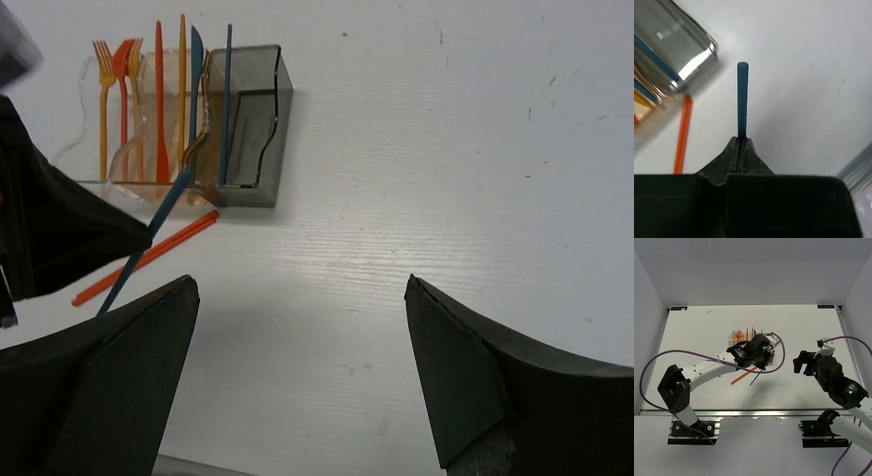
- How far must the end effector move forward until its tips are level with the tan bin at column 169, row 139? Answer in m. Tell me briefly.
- 0.287 m ahead.
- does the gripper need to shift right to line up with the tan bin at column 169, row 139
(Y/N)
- N
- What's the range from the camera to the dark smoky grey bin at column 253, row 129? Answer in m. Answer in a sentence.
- It's 0.441 m away.
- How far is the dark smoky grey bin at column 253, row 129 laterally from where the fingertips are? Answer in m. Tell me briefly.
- Something like 0.069 m left.
